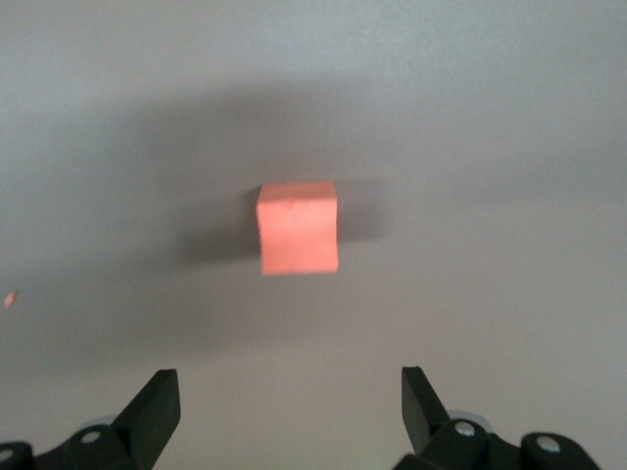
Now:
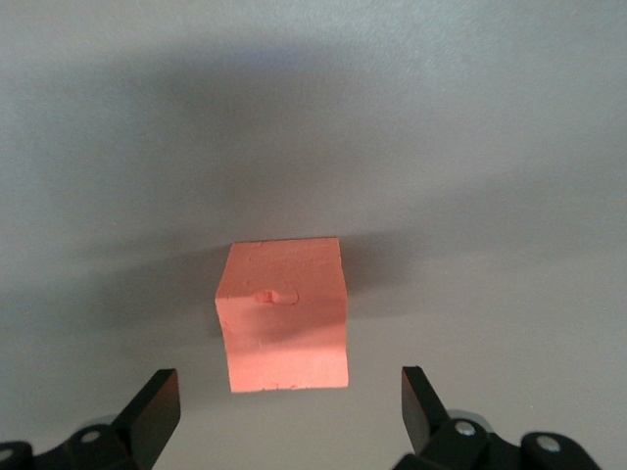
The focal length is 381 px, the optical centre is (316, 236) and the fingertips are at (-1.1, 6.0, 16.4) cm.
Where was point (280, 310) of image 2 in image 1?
[296, 213]
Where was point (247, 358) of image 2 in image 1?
[274, 246]
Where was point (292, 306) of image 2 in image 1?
[304, 211]
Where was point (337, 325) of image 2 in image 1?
[331, 224]
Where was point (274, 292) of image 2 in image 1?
[294, 201]
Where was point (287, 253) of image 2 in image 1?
[301, 187]
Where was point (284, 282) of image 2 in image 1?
[299, 197]
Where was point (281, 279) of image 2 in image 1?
[297, 196]
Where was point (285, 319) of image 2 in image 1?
[299, 220]
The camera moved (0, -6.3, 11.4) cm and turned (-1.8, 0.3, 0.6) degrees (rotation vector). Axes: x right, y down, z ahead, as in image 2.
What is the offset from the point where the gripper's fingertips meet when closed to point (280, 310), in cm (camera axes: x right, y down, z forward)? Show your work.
In image 1: (296, 213)
Lens distortion: small
Without the rotation = (296, 213) rotated by (1.8, -0.3, -0.6) degrees = (294, 201)
Disparity in y = 201 − 310 = -109 px
Pixels from centre = 201 − 236 = -35 px
Depth = (focal length × move down − pixels from centre × move ahead) ÷ disparity = (381 × (-6.3) − (-35) × 11.4) ÷ (-109) = (-2400.3 − (-399)) ÷ (-109) = -2001.3 ÷ (-109) = 18.4 cm
Right of the camera = (x − centre x) × depth ÷ focal length = (280 − 316) × 18.4 ÷ 381 = -1.7 cm
Down from the camera = (y − centre y) × depth ÷ focal length = (310 − 236) × 18.4 ÷ 381 = 3.6 cm
Offset = (right, down, depth) − fingertips = (-1.7, 3.6, 18.4) − (-1.1, 6.0, 16.4) = (-0.6, -2.4, 2.0) cm
Between the fingers? no
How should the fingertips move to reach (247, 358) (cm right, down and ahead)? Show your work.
In image 1: (274, 246)
Lens distortion: small
Without the rotation = (274, 246) rotated by (1.8, -0.3, -0.6) degrees = (272, 234)
Disparity in y = 234 − 358 = -124 px
Pixels from centre = 234 − 236 = -2 px
Depth = (focal length × move down − pixels from centre × move ahead) ÷ disparity = (381 × (-6.3) − (-2) × 11.4) ÷ (-124) = (-2400.3 − (-22.8)) ÷ (-124) = -2377.5 ÷ (-124) = 19.2 cm
Right of the camera = (x − centre x) × depth ÷ focal length = (247 − 316) × 19.2 ÷ 381 = -3.5 cm
Down from the camera = (y − centre y) × depth ÷ focal length = (358 − 236) × 19.2 ÷ 381 = 6.1 cm
Offset = (right, down, depth) − fingertips = (-3.5, 6.1, 19.2) − (-1.1, 6.0, 16.4) = (-2.4, 0.1, 2.8) cm
Between the fingers? no
